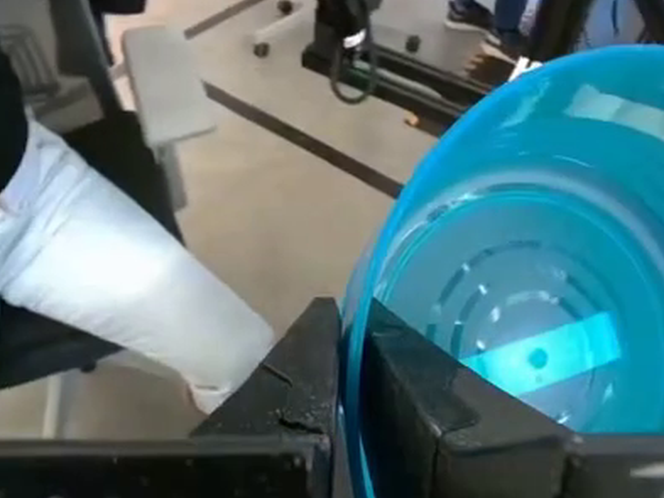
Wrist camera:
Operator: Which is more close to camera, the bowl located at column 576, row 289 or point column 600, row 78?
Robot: point column 600, row 78
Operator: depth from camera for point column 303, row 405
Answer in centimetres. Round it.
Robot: roughly 7 cm
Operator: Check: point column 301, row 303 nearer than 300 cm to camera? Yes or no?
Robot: yes
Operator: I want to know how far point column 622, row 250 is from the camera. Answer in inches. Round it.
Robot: roughly 6 in
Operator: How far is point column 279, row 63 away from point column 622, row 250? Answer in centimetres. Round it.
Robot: roughly 203 cm
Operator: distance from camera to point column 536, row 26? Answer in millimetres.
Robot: roughly 485 mm
